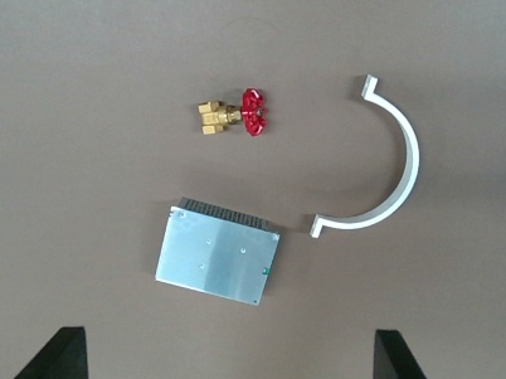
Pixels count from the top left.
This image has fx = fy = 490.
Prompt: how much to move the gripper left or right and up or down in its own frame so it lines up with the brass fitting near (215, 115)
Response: Left: 0.041 meters and up: 0.091 meters.

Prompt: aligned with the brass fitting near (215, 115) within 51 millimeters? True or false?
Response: False.

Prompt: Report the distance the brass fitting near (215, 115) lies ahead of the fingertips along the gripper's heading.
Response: 0.390 meters.

